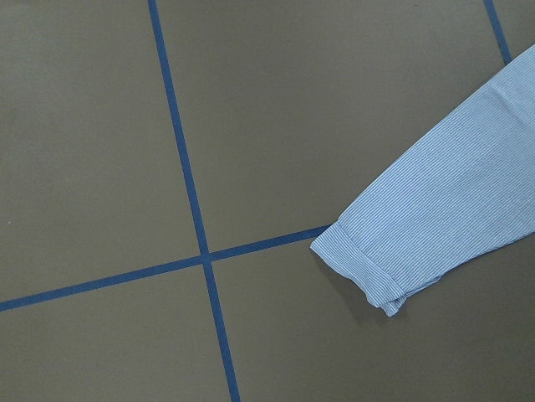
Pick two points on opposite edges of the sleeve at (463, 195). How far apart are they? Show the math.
Actual size ~ 14.8 cm
Edges: (418, 141), (505, 244)
Size in the image = sqrt((505 - 418)**2 + (244 - 141)**2) = 135 px
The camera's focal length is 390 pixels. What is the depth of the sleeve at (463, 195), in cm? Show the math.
Distance = focal length * actual size / size in the image = 390 * 14.8 / 135 = 42.8 cm
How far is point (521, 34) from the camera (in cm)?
46.1
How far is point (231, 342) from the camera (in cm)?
43.0
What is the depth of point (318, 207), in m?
0.445
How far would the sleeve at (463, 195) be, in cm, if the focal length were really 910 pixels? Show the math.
Distance = focal length * actual size / size in the image = 910 * 14.8 / 135 = 99.8 cm
